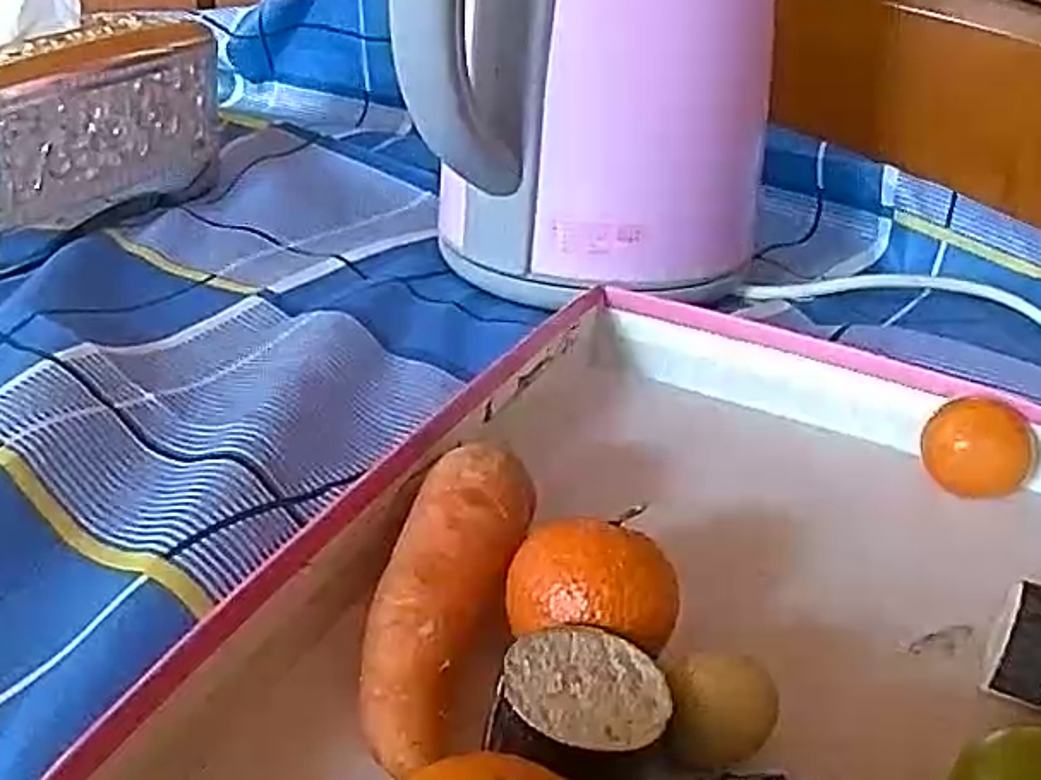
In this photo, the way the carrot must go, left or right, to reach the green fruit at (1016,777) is right.
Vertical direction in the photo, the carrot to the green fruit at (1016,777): down.
